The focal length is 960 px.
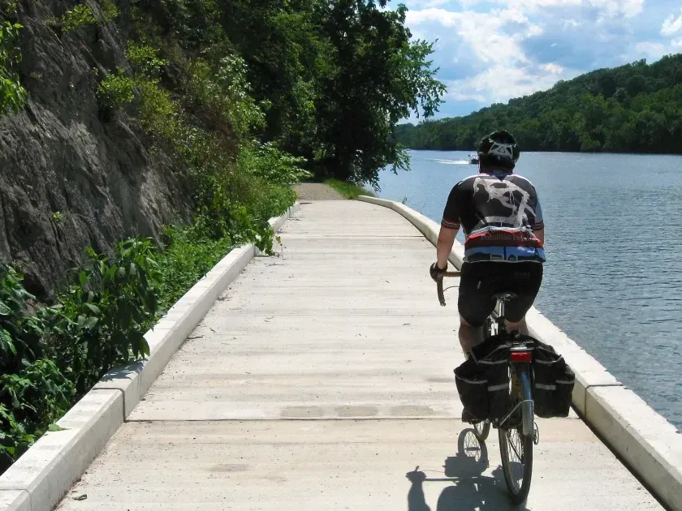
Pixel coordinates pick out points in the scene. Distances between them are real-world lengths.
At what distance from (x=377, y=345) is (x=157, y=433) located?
9.43ft

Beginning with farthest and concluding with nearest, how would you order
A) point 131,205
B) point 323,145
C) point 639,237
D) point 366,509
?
point 323,145 > point 639,237 > point 131,205 > point 366,509

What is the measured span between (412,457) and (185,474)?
4.31 ft

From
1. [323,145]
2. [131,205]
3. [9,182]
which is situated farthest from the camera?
[323,145]

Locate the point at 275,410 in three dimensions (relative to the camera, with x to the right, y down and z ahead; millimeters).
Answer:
(-447, 1062, 6642)

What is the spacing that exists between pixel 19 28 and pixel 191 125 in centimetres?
774

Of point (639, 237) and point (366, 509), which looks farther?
point (639, 237)

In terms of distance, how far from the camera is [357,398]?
691 centimetres

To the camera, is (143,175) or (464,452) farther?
(143,175)

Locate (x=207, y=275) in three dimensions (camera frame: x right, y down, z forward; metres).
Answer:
(-1.52, 0.23, 11.04)

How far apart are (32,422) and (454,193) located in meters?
2.90

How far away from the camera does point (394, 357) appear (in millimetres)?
8152

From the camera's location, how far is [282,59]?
3368 centimetres

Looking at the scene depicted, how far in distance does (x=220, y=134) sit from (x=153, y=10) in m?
2.62

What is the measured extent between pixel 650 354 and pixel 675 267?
920cm

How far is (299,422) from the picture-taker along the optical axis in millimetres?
6367

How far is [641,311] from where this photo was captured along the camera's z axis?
15914mm

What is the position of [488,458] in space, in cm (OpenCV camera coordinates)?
(87, 120, 565)

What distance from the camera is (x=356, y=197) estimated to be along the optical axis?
34.0m

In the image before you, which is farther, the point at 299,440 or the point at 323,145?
the point at 323,145

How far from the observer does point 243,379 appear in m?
7.44

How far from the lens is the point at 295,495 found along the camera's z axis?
5098mm

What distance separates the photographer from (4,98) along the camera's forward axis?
704cm
